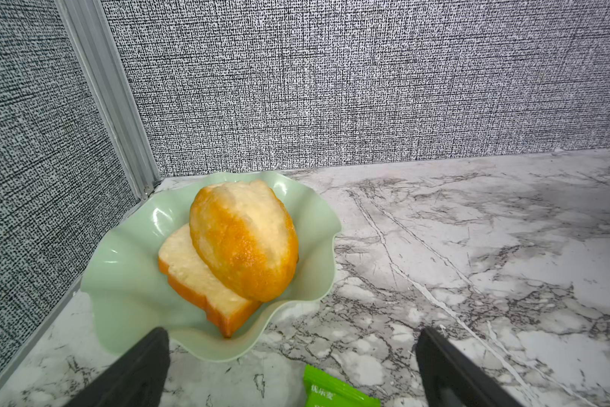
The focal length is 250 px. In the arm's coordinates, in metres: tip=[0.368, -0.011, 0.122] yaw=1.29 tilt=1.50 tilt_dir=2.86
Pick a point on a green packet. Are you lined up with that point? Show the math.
Green packet: at (338, 398)
Spot straight below the gripper: below the picture
Gap right in the picture ~ 0.030 m
Gap up in the picture ~ 0.021 m
Picture right, in the arm's axes = (cos(yaw), sin(yaw)) = (cos(1.29), sin(1.29)) = (0.277, 0.961)
Picture up, in the arm's axes = (-sin(yaw), cos(yaw)) = (-0.961, 0.277)
Move = gap right * picture right + gap up * picture up = 0.030 * (0.277, 0.961) + 0.021 * (-0.961, 0.277) = (-0.012, 0.035) m
New position = tip + move = (0.368, -0.011) + (-0.012, 0.035) = (0.356, 0.024) m
Distance to move = sqrt((-0.012)**2 + 0.035**2) = 0.037 m
Lined up (within 0.02 m)? 0.037 >= 0.02, so no
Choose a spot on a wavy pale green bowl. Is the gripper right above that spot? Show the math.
Wavy pale green bowl: at (121, 278)
Spot straight below the gripper: below the picture
Gap right in the picture ~ -0.149 m
Gap up in the picture ~ 0.102 m
Picture right, in the arm's axes = (cos(yaw), sin(yaw)) = (cos(1.29), sin(1.29)) = (0.277, 0.961)
Picture up, in the arm's axes = (-sin(yaw), cos(yaw)) = (-0.961, 0.277)
Move = gap right * picture right + gap up * picture up = -0.149 * (0.277, 0.961) + 0.102 * (-0.961, 0.277) = (-0.139, -0.115) m
New position = tip + move = (0.368, -0.011) + (-0.139, -0.115) = (0.229, -0.126) m
Distance to move = sqrt((-0.139)**2 + (-0.115)**2) = 0.180 m
Lined up (within 0.02 m)? 0.180 >= 0.02, so no
